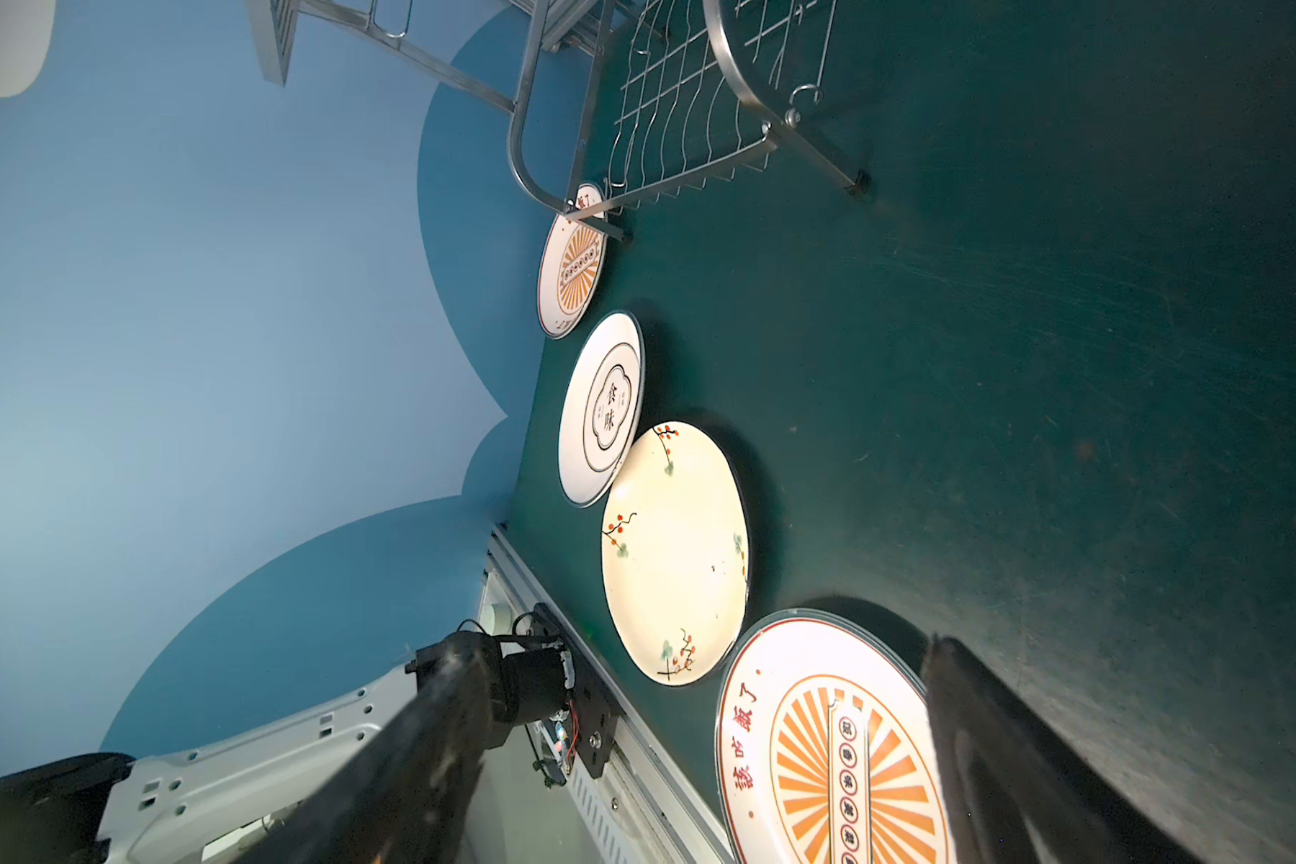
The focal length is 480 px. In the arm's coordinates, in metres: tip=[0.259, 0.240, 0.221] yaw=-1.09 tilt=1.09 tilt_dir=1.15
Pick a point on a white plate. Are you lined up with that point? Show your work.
White plate: pixel (677, 553)
Where the gripper would land, going straight down: (1028, 600)
Gap right in the picture ≈ -0.257 m
Gap up in the picture ≈ 0.021 m
Picture right, in the arm's axes = (cos(yaw), sin(yaw)) = (cos(-1.09), sin(-1.09)) = (0.462, -0.887)
Picture up, in the arm's axes = (-sin(yaw), cos(yaw)) = (0.887, 0.462)
Move = gap right × picture right + gap up × picture up = -0.257 × (0.462, -0.887) + 0.021 × (0.887, 0.462) = (-0.100, 0.238) m
Target = tip + move = (0.259, 0.240) + (-0.100, 0.238) = (0.159, 0.478) m
Distance to move = √((-0.100)² + 0.238²) = 0.258 m
Lined up (within 0.02 m)? 0.258 ≥ 0.02, so no
